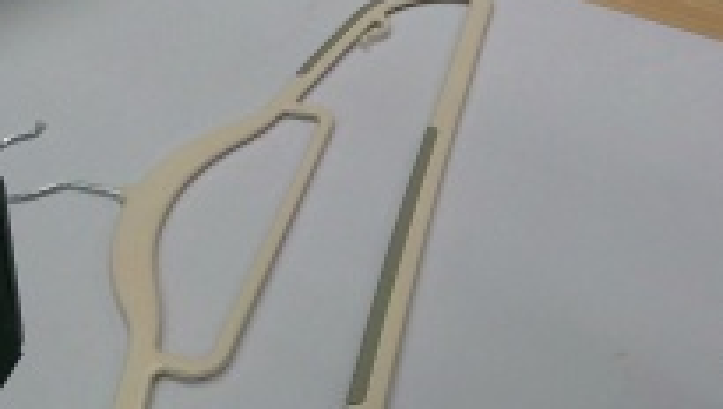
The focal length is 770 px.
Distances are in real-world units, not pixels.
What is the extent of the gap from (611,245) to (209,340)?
15.8 cm

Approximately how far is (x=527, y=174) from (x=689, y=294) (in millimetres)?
81

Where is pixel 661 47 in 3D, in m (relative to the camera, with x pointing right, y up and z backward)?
(0.156, 0.082, -0.406)

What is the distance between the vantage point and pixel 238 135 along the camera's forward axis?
351mm

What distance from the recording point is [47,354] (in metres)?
0.27

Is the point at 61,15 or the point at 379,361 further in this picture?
the point at 61,15

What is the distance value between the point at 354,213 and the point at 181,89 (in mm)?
125

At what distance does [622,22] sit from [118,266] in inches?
11.75

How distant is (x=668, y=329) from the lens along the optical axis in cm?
27.8

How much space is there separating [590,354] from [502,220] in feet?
0.22

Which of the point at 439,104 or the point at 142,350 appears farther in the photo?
the point at 439,104

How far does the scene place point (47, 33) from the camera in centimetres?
42.3

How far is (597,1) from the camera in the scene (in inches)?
19.08

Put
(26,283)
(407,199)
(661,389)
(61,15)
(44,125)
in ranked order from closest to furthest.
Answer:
(661,389)
(26,283)
(407,199)
(44,125)
(61,15)

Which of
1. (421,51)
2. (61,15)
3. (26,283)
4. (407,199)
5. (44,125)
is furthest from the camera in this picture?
(61,15)

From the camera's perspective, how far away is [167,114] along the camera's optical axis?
367mm

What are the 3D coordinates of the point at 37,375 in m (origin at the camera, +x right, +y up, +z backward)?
(-0.112, -0.059, -0.260)

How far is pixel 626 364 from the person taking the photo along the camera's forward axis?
267 millimetres

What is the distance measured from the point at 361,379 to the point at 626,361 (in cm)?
8.9

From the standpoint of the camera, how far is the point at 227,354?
0.868ft

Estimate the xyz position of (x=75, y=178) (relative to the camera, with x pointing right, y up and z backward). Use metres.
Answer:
(-0.128, 0.012, -0.334)

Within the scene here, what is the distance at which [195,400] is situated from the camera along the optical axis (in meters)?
0.26

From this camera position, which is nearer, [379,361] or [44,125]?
[379,361]
